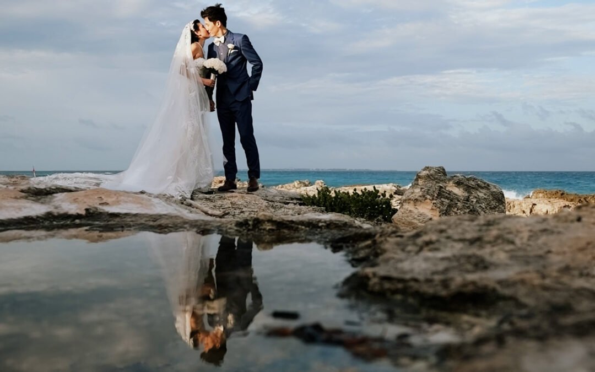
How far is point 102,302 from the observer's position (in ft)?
7.79

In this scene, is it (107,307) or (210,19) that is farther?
(210,19)

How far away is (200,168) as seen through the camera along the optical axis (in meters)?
9.70

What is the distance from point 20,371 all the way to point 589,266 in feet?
7.28

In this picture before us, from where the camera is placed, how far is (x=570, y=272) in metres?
2.11

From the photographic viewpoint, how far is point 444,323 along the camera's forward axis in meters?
1.77

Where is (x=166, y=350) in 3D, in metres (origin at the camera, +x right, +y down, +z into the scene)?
(-0.48, 0.61, 1.93)

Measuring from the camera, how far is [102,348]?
195 centimetres

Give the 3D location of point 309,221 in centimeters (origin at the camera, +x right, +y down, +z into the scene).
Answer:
(9, 27, 397)

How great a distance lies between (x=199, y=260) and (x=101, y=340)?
1.15 metres

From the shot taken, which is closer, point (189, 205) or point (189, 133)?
point (189, 205)

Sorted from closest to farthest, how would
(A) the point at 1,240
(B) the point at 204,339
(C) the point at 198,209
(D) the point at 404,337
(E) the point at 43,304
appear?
(D) the point at 404,337, (B) the point at 204,339, (E) the point at 43,304, (A) the point at 1,240, (C) the point at 198,209

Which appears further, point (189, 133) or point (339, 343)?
point (189, 133)

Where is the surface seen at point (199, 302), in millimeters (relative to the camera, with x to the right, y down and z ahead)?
(-433, 517, 2322)

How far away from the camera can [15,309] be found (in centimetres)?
234

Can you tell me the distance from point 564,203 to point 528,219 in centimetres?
1556

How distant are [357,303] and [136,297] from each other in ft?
3.44

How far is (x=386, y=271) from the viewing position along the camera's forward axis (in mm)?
2273

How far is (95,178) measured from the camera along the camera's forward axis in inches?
360

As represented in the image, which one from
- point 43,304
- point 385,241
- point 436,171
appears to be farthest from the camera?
point 436,171

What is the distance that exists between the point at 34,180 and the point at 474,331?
24.5 feet

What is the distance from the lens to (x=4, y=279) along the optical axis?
2.87m

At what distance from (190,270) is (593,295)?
1.93m
